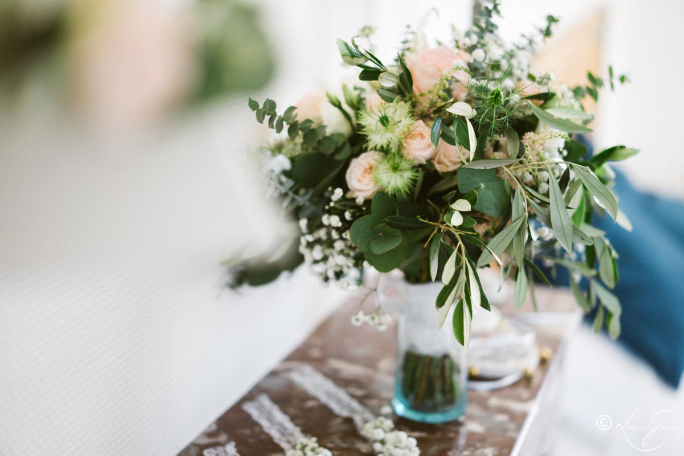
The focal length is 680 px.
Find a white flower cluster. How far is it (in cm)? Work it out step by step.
Pixel: (331, 244)
Endpoints: (332, 191), (342, 287)
Apparent span = sqrt((342 - 332)^2 + (287 - 191)^2) = 97 px
Real span ≈ 9.6 cm
Distance from the camera = focal length * real span / apparent span = 680 * 9.6 / 97 = 67.3 cm
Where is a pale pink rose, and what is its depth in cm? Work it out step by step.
Pixel: (436, 68)
Endpoints: (409, 70), (471, 58)
Apparent span = sqrt((471 - 409)^2 + (70 - 58)^2) = 63 px
Real span ≈ 5.8 cm
Distance from the camera = focal length * real span / apparent span = 680 * 5.8 / 63 = 62.6 cm
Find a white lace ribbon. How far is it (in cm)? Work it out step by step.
Pixel: (330, 394)
Endpoints: (293, 369), (368, 421)
Apparent span = sqrt((368 - 293)^2 + (421 - 369)^2) = 91 px
Real span ≈ 10.7 cm
Distance from the camera = focal length * real span / apparent span = 680 * 10.7 / 91 = 80.0 cm
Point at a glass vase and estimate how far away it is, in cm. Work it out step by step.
Pixel: (425, 357)
Endpoints: (411, 284), (439, 422)
Apparent span = sqrt((439 - 411)^2 + (422 - 284)^2) = 141 px
Real span ≈ 15.1 cm
Distance from the camera = focal length * real span / apparent span = 680 * 15.1 / 141 = 72.8 cm
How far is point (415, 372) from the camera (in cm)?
73.4
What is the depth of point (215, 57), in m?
0.415
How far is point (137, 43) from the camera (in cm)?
39.2
